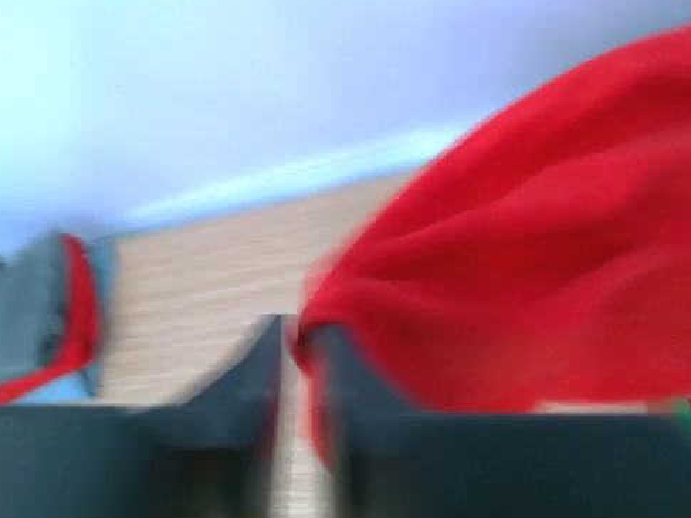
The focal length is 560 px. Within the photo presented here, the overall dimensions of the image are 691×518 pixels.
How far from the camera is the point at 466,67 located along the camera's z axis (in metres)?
0.535

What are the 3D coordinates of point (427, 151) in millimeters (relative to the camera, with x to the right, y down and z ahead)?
(95, -126, 655)

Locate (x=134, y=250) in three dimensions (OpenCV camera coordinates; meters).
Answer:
(-0.315, -0.013, 0.807)

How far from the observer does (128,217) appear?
81.9 cm

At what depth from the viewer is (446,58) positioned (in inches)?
20.60

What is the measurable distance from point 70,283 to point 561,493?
78.9cm

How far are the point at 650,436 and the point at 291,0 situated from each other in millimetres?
474

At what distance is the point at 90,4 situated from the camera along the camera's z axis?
441 mm

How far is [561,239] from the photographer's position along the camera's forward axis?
213mm

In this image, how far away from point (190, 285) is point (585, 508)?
0.746 metres

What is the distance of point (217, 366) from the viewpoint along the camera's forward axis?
0.331 ft

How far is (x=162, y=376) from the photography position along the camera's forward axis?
71.3cm

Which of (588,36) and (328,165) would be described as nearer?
(588,36)

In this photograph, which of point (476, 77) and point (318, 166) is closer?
point (476, 77)

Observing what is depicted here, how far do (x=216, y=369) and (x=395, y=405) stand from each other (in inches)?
1.33

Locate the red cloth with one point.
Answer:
(564,271)

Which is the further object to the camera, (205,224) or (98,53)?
(205,224)

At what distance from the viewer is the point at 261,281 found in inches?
27.58
